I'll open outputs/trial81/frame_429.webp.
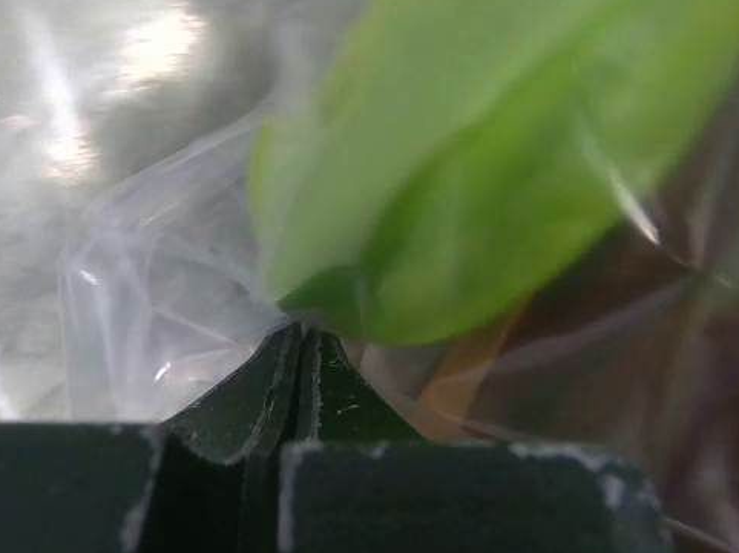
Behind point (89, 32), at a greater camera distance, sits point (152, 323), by thirty-one millimetres.
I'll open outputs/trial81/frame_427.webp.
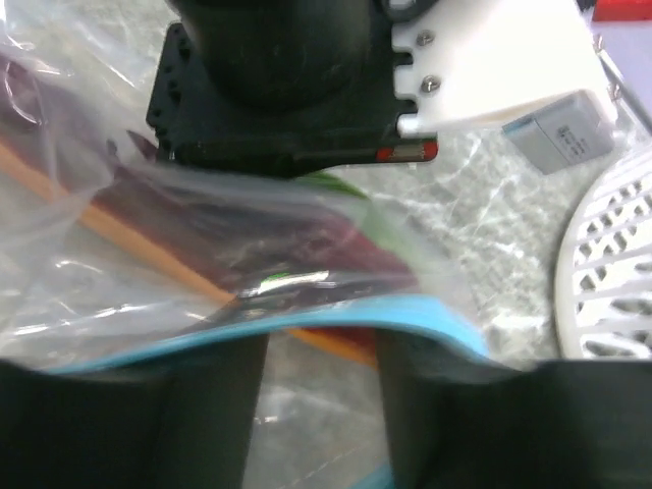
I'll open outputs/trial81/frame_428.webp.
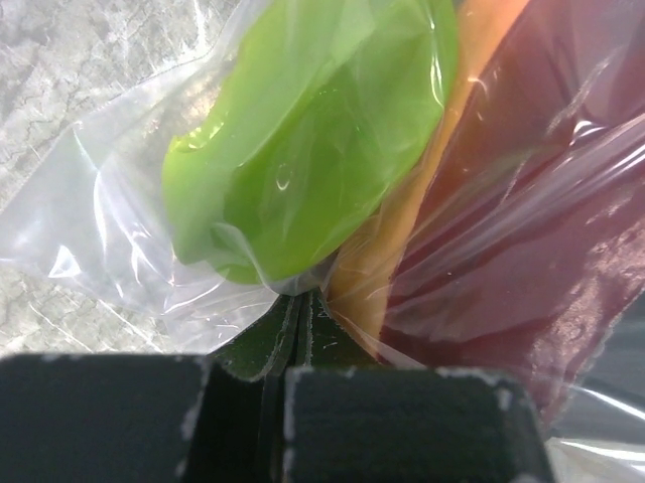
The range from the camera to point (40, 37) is one hundred twenty millimetres.
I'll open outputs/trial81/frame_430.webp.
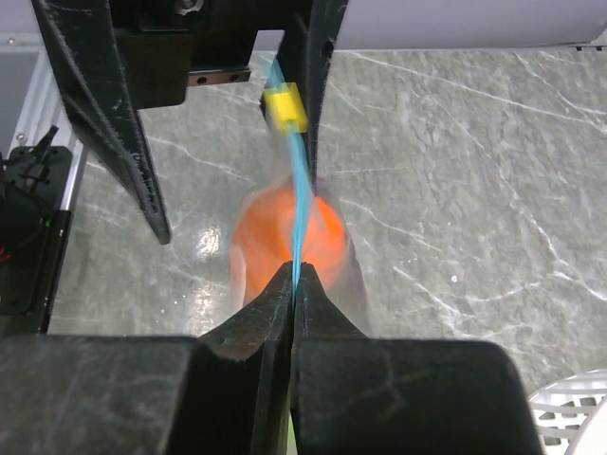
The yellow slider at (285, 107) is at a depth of one hundred ninety-two millimetres.
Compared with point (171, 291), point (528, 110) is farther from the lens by eighty-seven millimetres.
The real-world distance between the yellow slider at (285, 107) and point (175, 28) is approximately sixty-one millimetres.
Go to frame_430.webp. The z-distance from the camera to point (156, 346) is thirty-three millimetres.
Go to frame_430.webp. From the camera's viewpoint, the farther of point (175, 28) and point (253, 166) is point (253, 166).
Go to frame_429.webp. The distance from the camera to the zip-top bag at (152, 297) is one hundred forty-six millimetres.
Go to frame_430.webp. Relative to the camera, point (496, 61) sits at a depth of five hundred fifteen millimetres.
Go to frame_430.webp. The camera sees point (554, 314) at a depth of three hundred ninety-one millimetres.
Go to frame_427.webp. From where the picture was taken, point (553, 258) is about three hundred nine millimetres away.
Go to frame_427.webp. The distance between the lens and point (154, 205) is one hundred ninety-two millimetres.
